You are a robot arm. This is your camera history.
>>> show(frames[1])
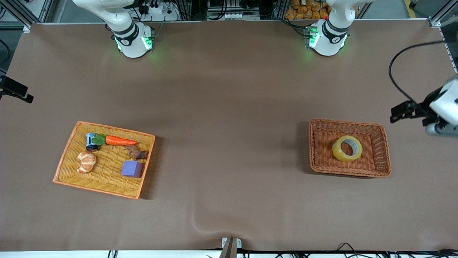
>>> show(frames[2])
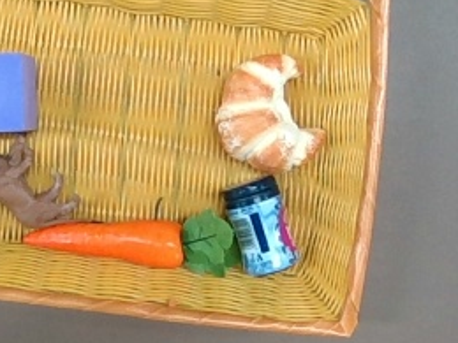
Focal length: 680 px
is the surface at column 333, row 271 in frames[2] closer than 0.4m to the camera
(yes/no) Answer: no
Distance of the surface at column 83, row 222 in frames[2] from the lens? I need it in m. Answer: 0.60
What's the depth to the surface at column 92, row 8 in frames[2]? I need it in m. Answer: 0.59
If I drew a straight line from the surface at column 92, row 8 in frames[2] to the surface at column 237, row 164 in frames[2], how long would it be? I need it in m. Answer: 0.18
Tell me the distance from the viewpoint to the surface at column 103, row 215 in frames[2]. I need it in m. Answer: 0.61
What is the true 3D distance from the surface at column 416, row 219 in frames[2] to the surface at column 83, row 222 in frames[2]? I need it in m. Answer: 0.30
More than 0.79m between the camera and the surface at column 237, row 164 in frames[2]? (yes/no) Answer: no
